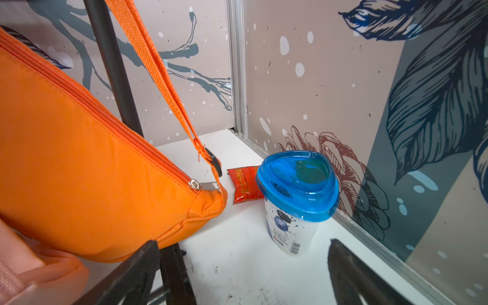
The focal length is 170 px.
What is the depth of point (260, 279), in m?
0.208
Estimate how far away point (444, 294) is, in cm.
22.5
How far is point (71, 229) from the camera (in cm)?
18.8
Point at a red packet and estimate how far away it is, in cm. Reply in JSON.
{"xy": [243, 175], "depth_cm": 33.9}
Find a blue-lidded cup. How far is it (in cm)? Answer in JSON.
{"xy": [295, 177], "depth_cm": 22.5}
